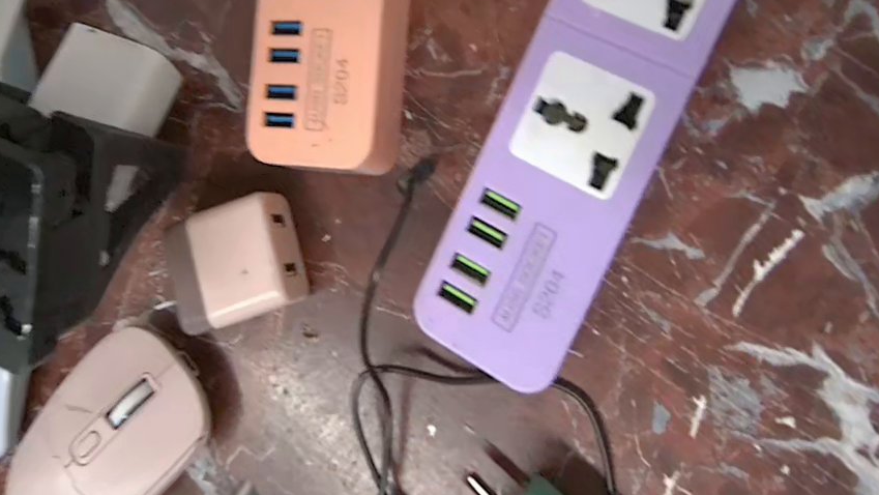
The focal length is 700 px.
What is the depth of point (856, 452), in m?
0.212
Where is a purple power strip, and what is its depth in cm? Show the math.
Pixel: (630, 30)
Edges: (514, 79), (663, 149)
Size in pixels = sqrt((663 - 514)^2 + (149 - 79)^2) = 165 px
Real size: about 4.9 cm
Depth = focal length * real size / size in pixels = 700 * 4.9 / 165 = 20.8 cm
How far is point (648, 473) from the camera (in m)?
0.231
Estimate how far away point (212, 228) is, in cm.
26.3
